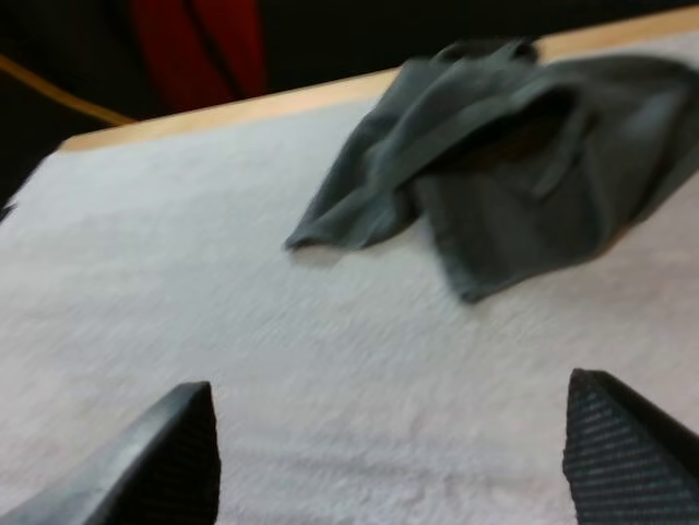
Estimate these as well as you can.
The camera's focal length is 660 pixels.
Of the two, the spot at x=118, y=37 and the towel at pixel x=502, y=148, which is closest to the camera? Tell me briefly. The towel at pixel x=502, y=148 is closer to the camera.
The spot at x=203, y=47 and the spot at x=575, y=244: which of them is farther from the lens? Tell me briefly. The spot at x=203, y=47 is further away.
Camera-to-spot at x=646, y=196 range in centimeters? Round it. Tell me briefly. Maybe 49 cm.
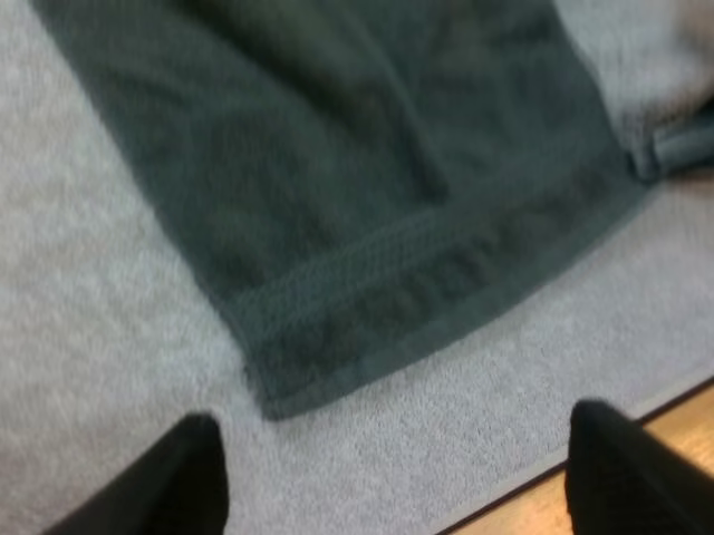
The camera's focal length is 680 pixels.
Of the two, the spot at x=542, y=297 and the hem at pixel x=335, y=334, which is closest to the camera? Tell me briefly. The hem at pixel x=335, y=334 is closer to the camera.
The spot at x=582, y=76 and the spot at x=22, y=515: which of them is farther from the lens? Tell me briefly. The spot at x=582, y=76 is further away.
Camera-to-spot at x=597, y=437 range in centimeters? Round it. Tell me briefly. Maybe 9 cm.
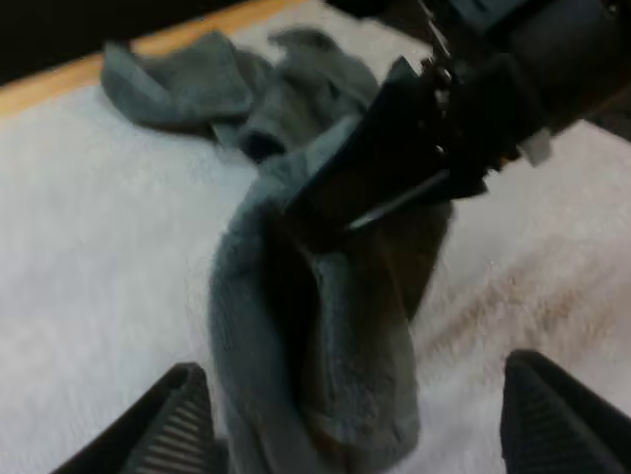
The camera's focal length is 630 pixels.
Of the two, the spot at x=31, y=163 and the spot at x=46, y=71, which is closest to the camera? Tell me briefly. The spot at x=31, y=163 is closer to the camera.
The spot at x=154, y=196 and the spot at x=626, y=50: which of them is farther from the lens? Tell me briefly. The spot at x=154, y=196 is further away.
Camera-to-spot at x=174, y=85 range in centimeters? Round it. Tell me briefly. Maybe 56 cm.
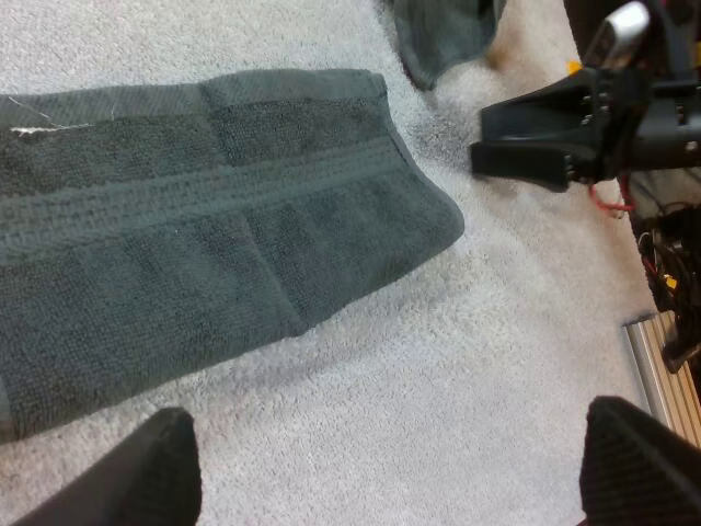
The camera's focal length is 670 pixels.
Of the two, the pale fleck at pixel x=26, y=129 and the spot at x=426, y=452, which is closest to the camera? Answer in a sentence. The pale fleck at pixel x=26, y=129 is closer to the camera.
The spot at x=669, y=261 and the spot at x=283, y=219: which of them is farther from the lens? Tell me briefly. The spot at x=669, y=261 is further away.
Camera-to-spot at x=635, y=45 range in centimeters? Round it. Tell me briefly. Maybe 46 cm.
